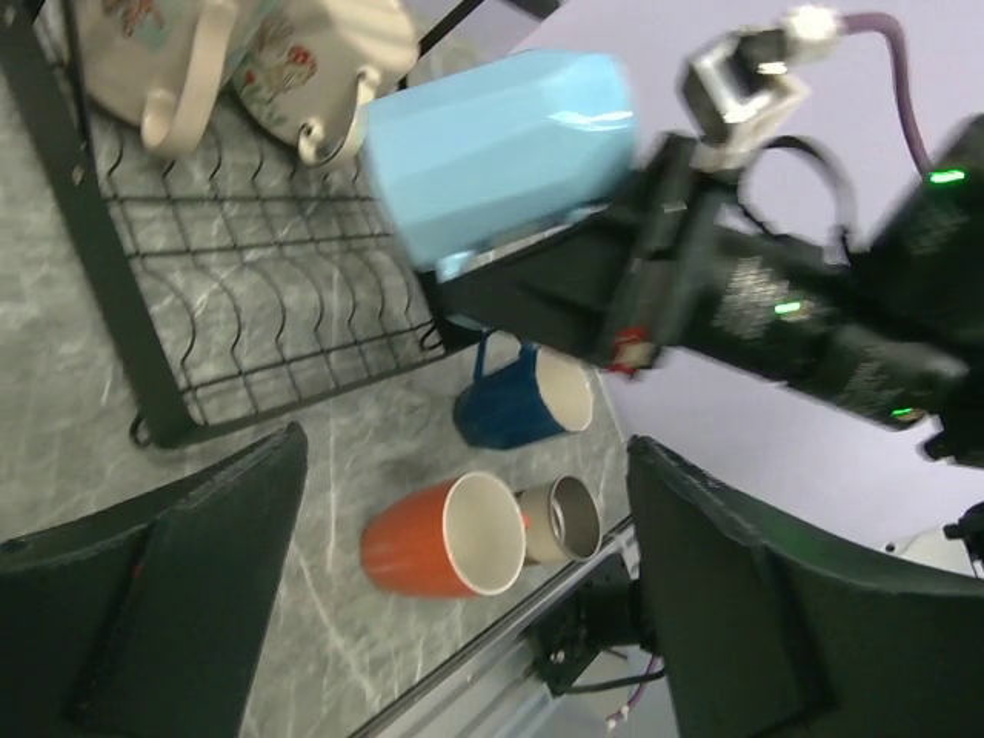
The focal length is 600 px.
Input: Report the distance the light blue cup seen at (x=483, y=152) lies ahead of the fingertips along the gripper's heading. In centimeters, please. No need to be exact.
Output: 13
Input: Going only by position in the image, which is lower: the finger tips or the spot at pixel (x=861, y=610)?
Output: the spot at pixel (x=861, y=610)
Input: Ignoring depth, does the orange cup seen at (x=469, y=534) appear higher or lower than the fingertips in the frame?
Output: lower
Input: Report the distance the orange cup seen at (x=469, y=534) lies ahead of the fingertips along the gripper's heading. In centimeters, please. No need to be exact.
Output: 11
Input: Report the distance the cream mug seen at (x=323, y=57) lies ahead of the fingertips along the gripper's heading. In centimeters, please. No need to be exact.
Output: 36
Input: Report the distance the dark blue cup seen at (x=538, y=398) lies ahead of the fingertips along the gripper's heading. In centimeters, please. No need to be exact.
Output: 22
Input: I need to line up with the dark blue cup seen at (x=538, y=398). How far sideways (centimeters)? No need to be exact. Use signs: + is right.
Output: 4
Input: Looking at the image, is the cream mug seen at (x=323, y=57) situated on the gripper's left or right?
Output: left
